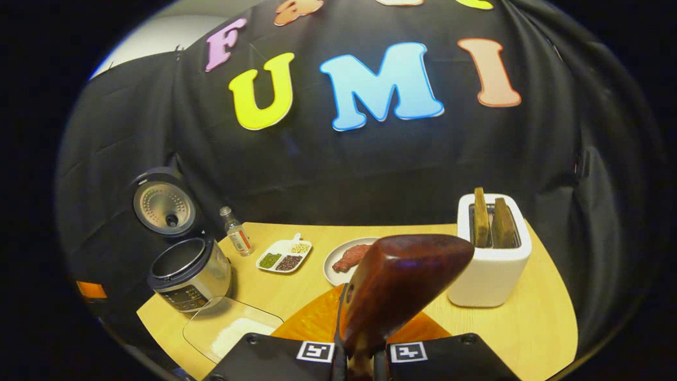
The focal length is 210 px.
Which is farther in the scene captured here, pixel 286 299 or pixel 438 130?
pixel 438 130

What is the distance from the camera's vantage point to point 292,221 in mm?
882

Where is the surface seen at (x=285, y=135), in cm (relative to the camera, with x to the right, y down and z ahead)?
(-20.2, -23.6, 74.0)

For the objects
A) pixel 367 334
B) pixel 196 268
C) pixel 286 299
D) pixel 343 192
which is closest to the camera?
pixel 367 334

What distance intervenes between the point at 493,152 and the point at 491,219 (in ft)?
1.351

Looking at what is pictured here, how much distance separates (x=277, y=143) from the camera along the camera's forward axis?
0.762 meters

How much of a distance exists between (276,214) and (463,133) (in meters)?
0.825

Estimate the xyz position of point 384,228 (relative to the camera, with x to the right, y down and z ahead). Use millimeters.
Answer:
(149, 144, 658)

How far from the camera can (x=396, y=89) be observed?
56.8 centimetres

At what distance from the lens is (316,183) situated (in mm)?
779

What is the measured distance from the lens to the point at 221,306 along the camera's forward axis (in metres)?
0.365

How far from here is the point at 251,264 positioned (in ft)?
2.013

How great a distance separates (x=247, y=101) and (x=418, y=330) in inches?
36.18

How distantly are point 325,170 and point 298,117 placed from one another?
0.248 meters

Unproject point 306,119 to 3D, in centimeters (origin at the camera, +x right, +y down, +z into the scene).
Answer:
(-11.9, -28.9, 69.5)

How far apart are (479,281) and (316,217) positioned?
2.208 ft

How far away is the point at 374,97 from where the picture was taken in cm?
60.0

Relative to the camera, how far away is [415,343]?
5.8 cm

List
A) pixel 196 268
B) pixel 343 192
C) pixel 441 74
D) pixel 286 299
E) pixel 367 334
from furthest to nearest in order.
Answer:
pixel 343 192 → pixel 441 74 → pixel 286 299 → pixel 196 268 → pixel 367 334

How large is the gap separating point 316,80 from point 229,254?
0.806 m

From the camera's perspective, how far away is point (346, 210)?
30.72 inches

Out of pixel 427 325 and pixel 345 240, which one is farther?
pixel 345 240

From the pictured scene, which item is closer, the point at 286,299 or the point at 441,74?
the point at 286,299
